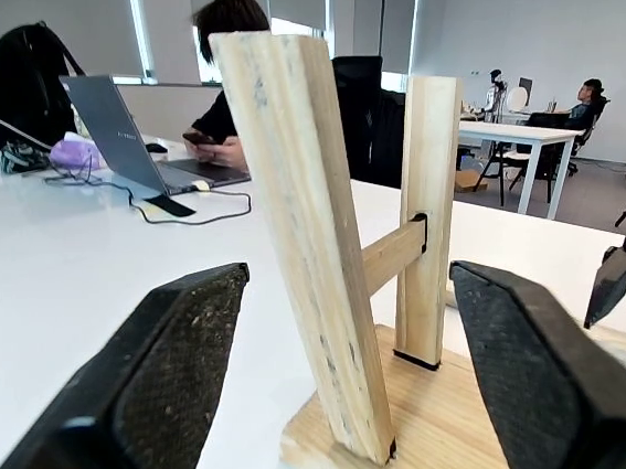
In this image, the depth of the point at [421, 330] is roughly 23.9 centimeters.
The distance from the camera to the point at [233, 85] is 11.0 centimeters.
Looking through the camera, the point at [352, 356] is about 14.4 centimeters away.
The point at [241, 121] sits 11.5 centimeters from the camera.
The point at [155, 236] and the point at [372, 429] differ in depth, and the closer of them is the point at [372, 429].
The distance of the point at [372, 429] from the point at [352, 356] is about 5.0 centimeters.
